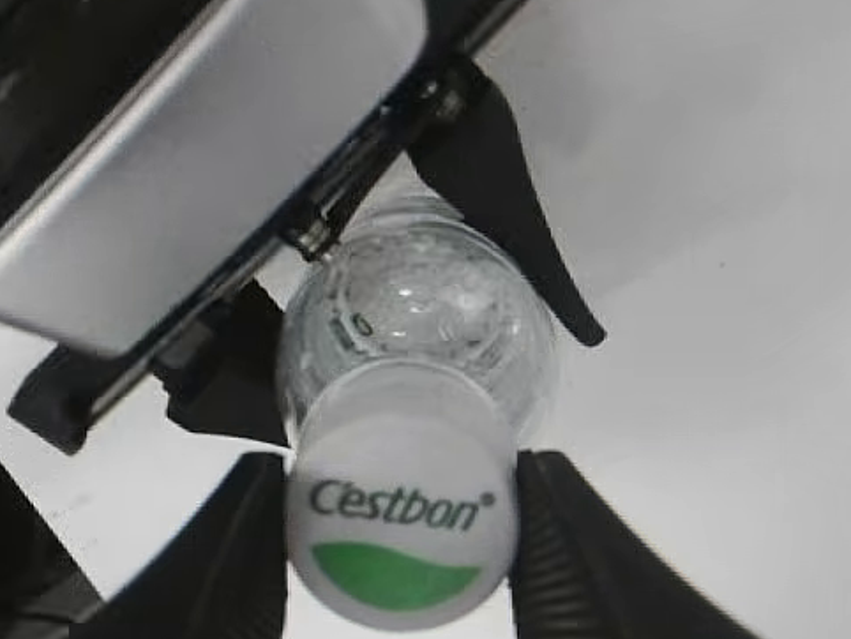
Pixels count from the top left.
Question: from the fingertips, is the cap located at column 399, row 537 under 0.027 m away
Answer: Yes

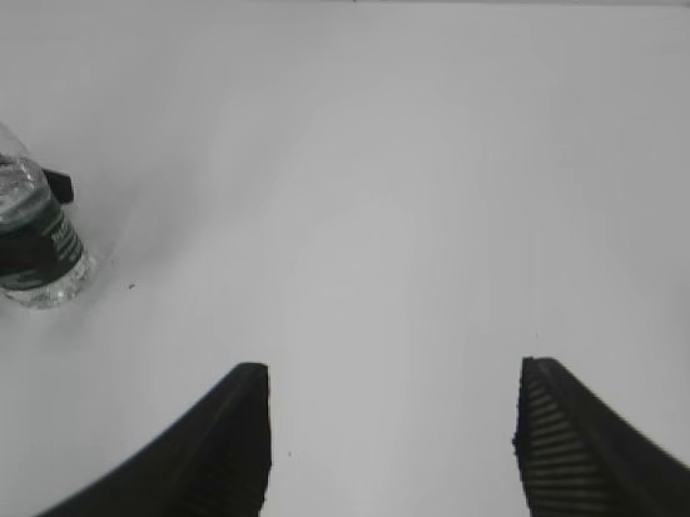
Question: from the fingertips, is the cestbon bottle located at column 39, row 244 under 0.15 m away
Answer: No

